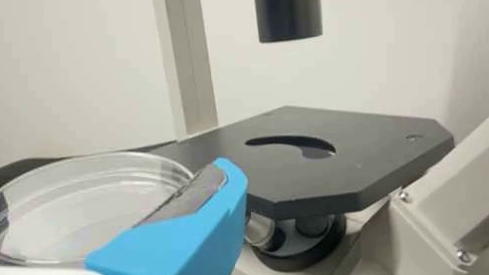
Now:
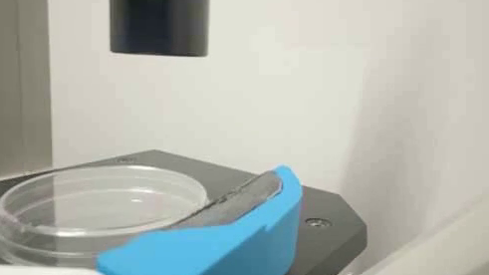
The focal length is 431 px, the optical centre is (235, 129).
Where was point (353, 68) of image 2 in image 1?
[439, 74]
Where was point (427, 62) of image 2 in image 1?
out of view
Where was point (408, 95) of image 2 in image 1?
out of view
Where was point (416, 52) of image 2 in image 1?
out of view
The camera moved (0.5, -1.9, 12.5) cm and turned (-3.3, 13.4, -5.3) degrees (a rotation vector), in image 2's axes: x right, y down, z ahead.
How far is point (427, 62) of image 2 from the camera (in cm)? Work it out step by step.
In image 1: out of view, so can't triangulate
Estimated depth ≈ 38.7 cm
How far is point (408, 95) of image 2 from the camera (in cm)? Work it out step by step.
In image 1: out of view, so can't triangulate
Estimated depth ≈ 40.2 cm
